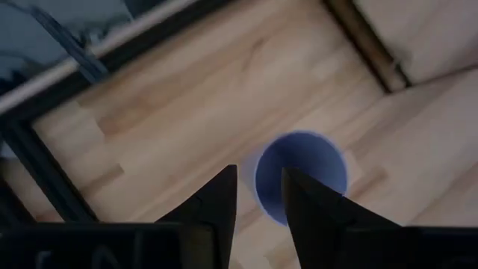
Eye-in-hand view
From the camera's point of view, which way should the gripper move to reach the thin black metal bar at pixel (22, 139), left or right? left
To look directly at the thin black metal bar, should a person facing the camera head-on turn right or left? right
